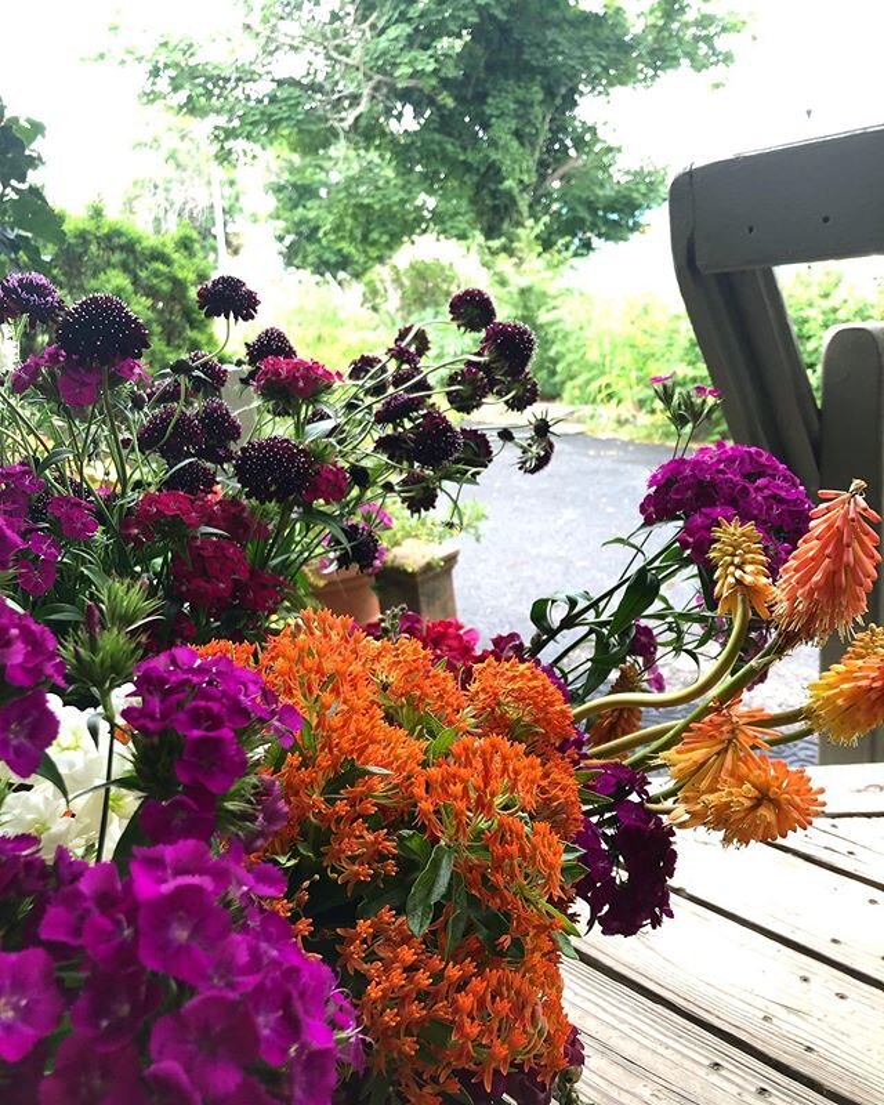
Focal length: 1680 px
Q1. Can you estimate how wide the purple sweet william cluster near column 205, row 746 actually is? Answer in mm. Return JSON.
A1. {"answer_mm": 73}

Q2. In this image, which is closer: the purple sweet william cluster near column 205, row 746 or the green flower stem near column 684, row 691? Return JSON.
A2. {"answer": "purple sweet william cluster"}

